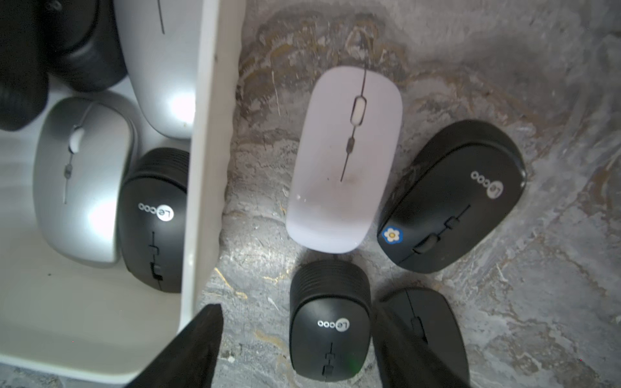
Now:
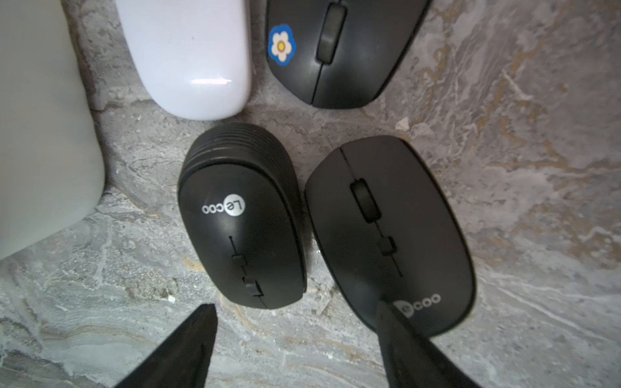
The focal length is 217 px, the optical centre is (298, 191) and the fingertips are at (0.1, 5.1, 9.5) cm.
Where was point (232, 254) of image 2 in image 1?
[327, 352]
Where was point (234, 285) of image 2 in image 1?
[314, 367]
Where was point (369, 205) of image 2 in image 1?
[421, 334]
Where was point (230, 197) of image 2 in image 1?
[341, 319]
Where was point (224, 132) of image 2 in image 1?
[338, 269]
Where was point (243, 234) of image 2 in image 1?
[340, 342]
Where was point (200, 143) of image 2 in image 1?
[320, 274]
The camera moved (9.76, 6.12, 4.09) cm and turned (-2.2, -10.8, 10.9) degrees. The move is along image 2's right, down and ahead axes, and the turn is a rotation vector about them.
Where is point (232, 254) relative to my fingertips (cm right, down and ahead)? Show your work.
Match in image 1: (327, 352)
Lens distortion: small
Without the rotation = (327, 352) rotated by (2.2, 10.8, -10.9) degrees = (399, 336)
Disparity in x = 399 - 232 = 167 px
Pixels from centre = 399 - 298 = 101 px
Depth = (focal length * move right - pixels from centre * move ahead) / disparity = (217 * 9.76 - 101 * 4.09) / 167 = (2117.92 - 413.09) / 167 = 1704.83 / 167 = 10.2 cm
Right of the camera: about -3.1 cm
Down from the camera: about 2.8 cm
Offset = (right, down, depth) - fingertips = (-3.1, 2.8, 10.2) - (0.1, 5.1, 9.5) = (-3.2, -2.3, 0.7) cm
Would closing now pinch that exact spot? no
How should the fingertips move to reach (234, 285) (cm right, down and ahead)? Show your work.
Match in image 1: (314, 367)
Lens distortion: small
Without the rotation = (314, 367) rotated by (2.2, 10.8, -10.9) degrees = (388, 351)
Disparity in x = 388 - 234 = 154 px
Pixels from centre = 388 - 298 = 90 px
Depth = (focal length * move right - pixels from centre * move ahead) / disparity = (217 * 9.76 - 90 * 4.09) / 154 = (2117.92 - 368.1) / 154 = 1749.82 / 154 = 11.4 cm
Right of the camera: about -3.3 cm
Down from the camera: about 4.6 cm
Offset = (right, down, depth) - fingertips = (-3.3, 4.6, 11.4) - (0.1, 5.1, 9.5) = (-3.4, -0.5, 1.9) cm
Would closing now pinch that exact spot? no
